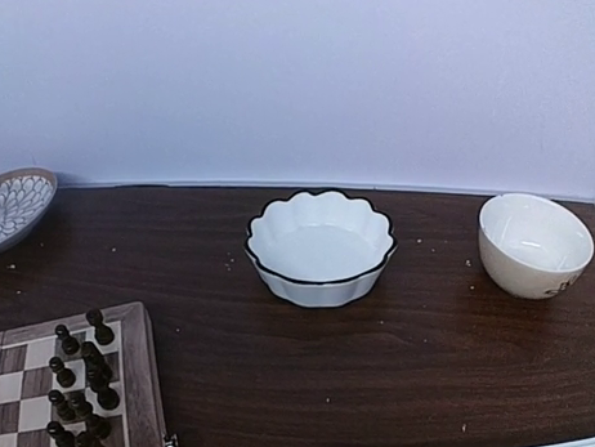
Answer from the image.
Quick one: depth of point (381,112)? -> 52.0 centimetres.
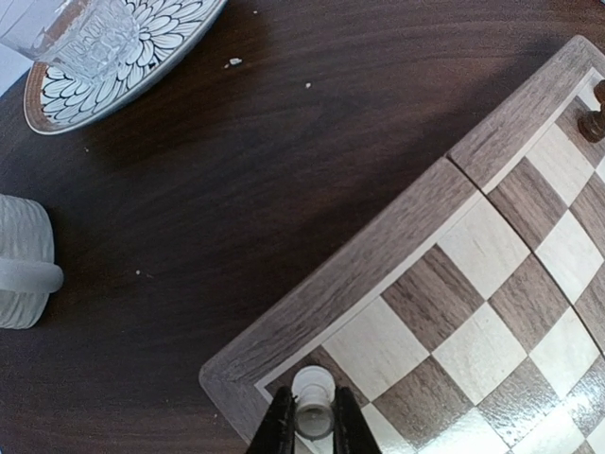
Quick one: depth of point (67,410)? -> 15.9 centimetres.
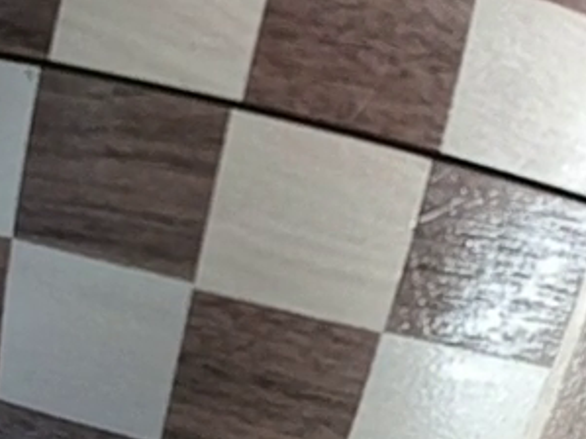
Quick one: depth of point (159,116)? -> 9.6 centimetres.
